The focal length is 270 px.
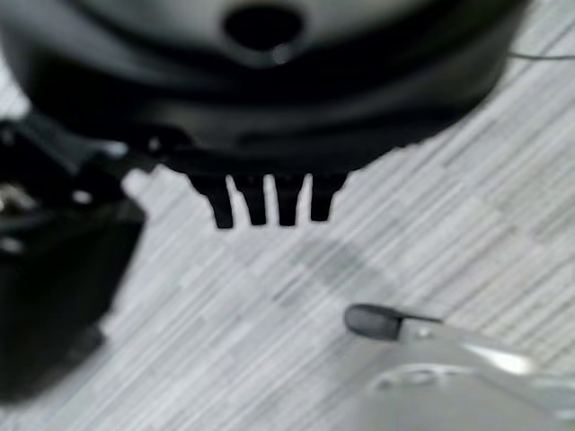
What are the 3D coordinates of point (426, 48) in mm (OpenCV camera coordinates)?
(26, -33, 50)

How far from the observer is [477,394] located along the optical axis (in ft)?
0.738

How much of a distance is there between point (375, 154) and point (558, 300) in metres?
0.695

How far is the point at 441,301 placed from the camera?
1.868ft

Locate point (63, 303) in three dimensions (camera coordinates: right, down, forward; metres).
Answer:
(-0.062, 0.022, 0.075)

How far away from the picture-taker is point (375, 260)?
60.3 centimetres

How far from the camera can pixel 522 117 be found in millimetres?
559

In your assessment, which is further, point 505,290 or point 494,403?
point 505,290

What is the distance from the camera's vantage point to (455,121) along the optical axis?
0.067 m

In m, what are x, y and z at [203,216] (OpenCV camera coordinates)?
(-0.233, -0.024, 0.758)

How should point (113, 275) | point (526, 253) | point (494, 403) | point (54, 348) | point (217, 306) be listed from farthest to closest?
point (217, 306), point (526, 253), point (494, 403), point (113, 275), point (54, 348)

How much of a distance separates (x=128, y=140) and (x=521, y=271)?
70.5 cm

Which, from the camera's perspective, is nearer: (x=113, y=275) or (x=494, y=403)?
(x=113, y=275)

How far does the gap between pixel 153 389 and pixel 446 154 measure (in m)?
0.976

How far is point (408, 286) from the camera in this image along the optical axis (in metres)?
0.585

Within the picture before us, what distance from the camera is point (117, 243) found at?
94 mm

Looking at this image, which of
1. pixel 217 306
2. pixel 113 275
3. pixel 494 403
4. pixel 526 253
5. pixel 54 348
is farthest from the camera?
pixel 217 306

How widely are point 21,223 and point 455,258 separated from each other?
25.82 inches

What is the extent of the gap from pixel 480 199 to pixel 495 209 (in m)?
0.034

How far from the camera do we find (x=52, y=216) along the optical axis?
3.21 inches

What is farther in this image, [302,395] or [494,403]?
[302,395]

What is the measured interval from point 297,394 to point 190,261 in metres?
0.436

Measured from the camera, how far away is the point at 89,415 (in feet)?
2.753
